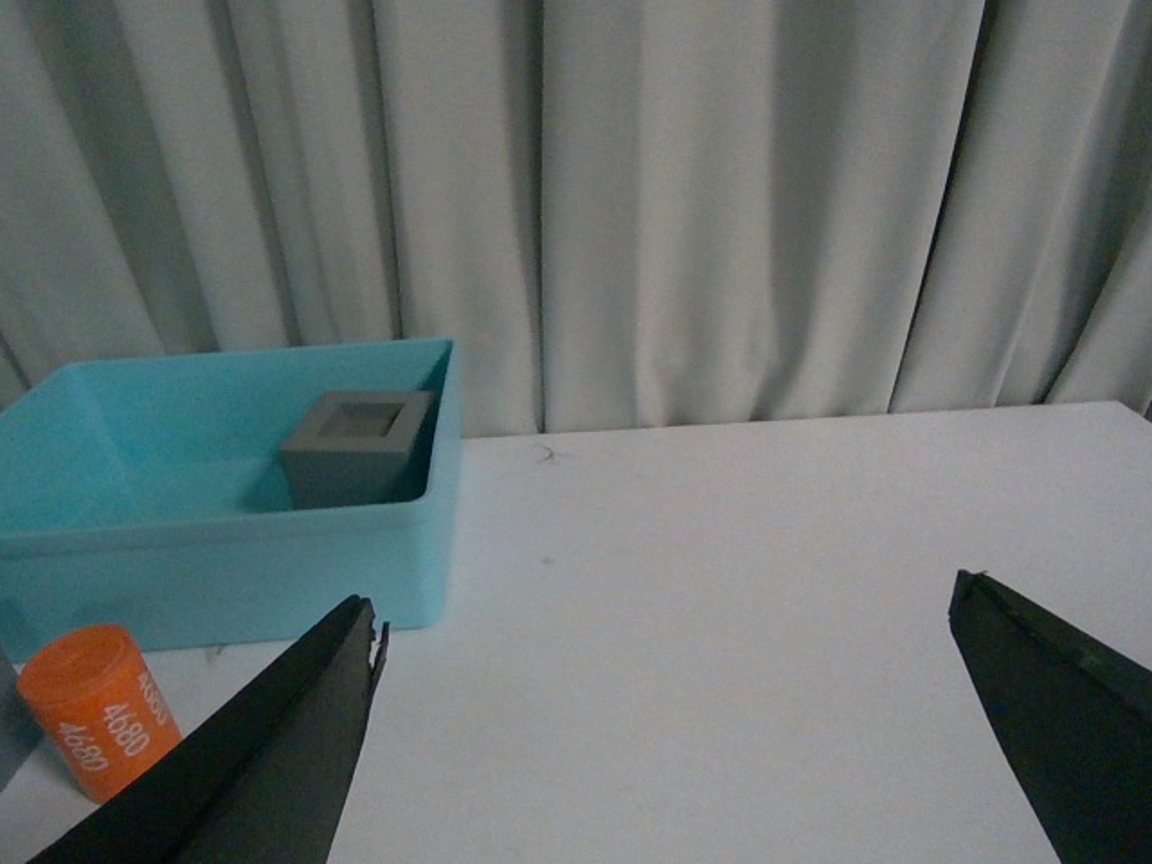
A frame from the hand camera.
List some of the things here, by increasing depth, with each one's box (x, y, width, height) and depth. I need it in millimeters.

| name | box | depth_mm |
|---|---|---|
| orange plastic cylinder | [18, 625, 164, 178] | 320 |
| gray box | [281, 391, 153, 118] | 484 |
| gray curtain | [0, 0, 1152, 434] | 537 |

